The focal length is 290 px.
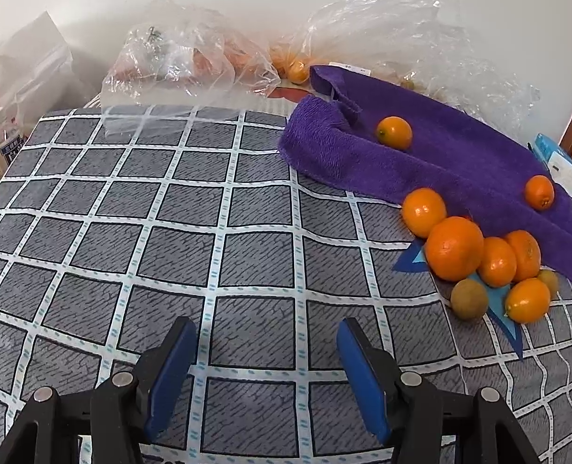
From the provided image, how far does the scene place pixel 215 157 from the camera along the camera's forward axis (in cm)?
20.1

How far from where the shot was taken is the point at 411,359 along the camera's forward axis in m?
0.119

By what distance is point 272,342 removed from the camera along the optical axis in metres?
0.116

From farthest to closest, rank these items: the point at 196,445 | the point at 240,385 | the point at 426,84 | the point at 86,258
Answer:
the point at 426,84, the point at 86,258, the point at 240,385, the point at 196,445

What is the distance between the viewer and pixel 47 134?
187 millimetres

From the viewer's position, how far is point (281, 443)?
0.284 feet

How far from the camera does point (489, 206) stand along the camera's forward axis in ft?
0.586

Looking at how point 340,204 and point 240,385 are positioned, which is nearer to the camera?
point 240,385

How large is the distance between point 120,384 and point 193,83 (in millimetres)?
266

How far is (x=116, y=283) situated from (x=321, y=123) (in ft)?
0.514

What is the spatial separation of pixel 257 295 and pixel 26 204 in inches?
6.91

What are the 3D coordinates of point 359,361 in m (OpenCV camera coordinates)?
(0.025, 0.042, 0.086)

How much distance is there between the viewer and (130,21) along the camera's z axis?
0.338m

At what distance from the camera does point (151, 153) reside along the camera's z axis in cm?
19.4

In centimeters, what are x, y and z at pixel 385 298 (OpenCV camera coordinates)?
(5.3, 3.4, 14.3)

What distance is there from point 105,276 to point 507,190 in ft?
1.242

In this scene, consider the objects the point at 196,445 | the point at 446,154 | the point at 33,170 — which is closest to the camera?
the point at 196,445

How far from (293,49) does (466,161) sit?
0.266 meters

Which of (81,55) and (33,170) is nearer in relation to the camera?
(33,170)

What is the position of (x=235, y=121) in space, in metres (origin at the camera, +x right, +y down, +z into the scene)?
(-0.042, -0.095, 0.231)

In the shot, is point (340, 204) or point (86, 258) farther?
point (340, 204)

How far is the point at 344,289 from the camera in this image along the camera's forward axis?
14.2 cm

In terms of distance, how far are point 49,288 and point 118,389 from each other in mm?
88
